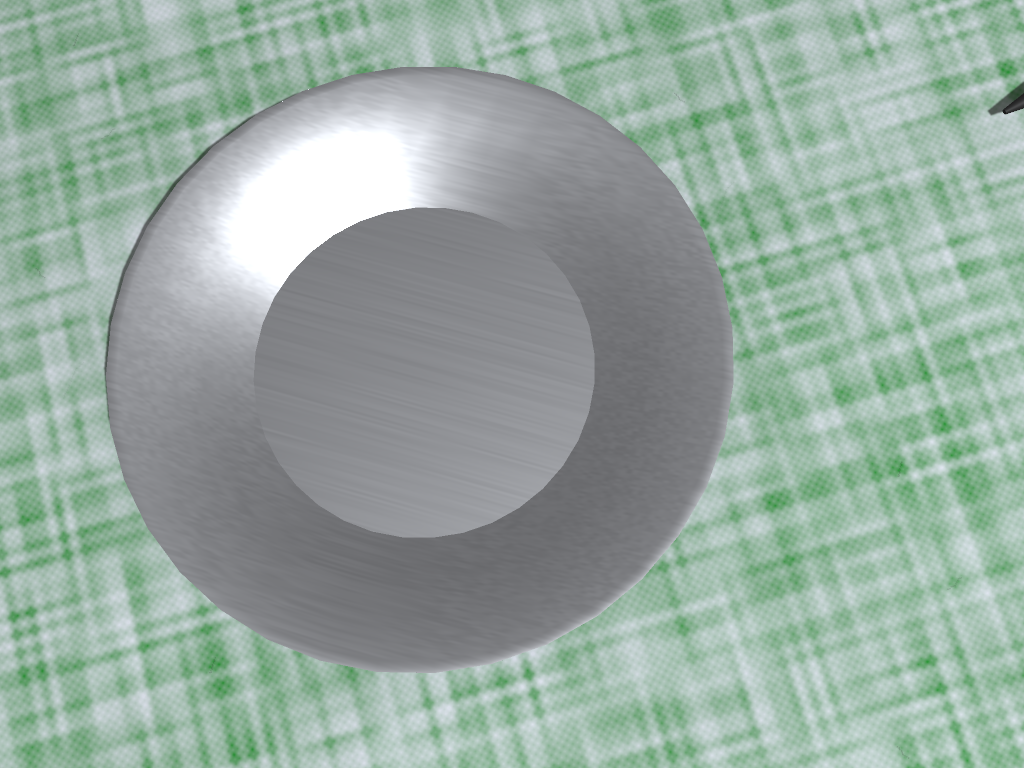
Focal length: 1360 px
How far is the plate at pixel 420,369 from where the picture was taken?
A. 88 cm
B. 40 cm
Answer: B
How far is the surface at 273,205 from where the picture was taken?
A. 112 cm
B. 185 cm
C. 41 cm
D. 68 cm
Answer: C
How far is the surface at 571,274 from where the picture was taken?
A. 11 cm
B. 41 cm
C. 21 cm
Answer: B
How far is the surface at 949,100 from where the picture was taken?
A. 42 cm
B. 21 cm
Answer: A
